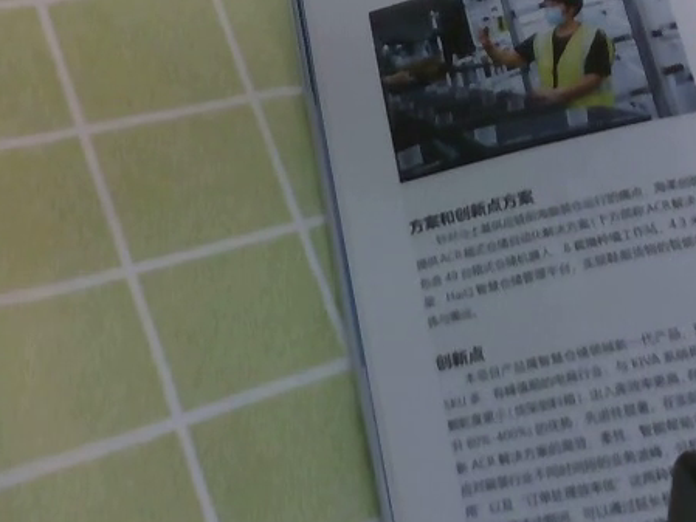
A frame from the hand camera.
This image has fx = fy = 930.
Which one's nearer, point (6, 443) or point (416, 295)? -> point (6, 443)
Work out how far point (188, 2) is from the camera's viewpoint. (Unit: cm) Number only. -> 31.1
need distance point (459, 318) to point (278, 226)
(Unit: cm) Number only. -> 6.2
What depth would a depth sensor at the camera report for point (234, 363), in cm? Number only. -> 26.5
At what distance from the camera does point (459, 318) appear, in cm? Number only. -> 27.7
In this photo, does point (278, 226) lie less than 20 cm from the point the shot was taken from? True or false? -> false
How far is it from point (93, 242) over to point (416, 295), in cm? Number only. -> 9.5
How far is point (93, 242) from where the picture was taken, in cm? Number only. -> 26.8
